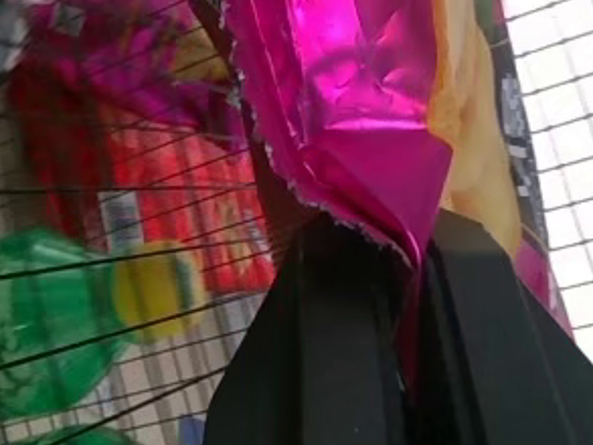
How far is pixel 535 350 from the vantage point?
0.222 ft

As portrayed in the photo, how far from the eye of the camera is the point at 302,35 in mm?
83

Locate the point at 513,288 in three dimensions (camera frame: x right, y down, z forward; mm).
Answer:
(19, 6, 72)

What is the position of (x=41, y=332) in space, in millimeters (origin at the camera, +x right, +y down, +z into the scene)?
(-85, 37, 269)

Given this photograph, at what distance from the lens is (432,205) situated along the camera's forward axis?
7.8cm

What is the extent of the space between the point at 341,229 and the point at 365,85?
1.6 cm

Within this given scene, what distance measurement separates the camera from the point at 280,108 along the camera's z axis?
8.1cm

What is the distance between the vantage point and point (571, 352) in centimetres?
7.0

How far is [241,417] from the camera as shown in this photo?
0.067 meters

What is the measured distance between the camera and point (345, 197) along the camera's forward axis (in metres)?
0.077

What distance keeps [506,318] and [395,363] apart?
0.010 m

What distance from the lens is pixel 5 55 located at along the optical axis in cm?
28.9

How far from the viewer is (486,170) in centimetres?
10.6

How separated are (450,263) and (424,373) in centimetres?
1.0

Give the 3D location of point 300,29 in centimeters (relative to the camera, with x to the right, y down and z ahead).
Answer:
(0.0, -2.0, 8.3)

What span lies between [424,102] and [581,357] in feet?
0.107
